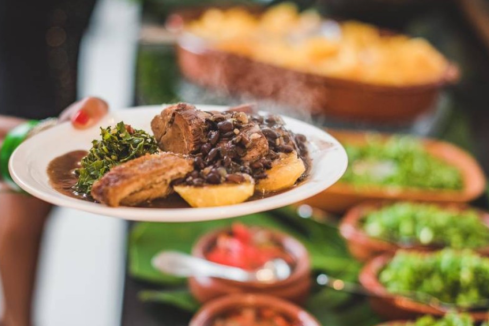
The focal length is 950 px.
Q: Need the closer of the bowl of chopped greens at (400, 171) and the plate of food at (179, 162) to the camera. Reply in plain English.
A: When the bowl of chopped greens at (400, 171) and the plate of food at (179, 162) are compared by distance to the camera, the closer is the plate of food.
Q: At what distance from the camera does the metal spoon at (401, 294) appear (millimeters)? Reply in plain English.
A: The z-distance from the camera to the metal spoon at (401, 294) is 958 mm.
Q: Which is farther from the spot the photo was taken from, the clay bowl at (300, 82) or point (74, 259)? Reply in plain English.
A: Measured from the camera, the farther of the clay bowl at (300, 82) and point (74, 259) is point (74, 259).
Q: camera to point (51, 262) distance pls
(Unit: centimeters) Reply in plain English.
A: The z-distance from the camera to point (51, 262) is 190.8 cm.
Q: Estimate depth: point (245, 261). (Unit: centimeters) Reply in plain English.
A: In this image, the depth of point (245, 261) is roughly 100.2 cm.
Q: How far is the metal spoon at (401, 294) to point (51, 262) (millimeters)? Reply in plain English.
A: The estimated distance from point (51, 262) to the metal spoon at (401, 294) is 1062 mm.
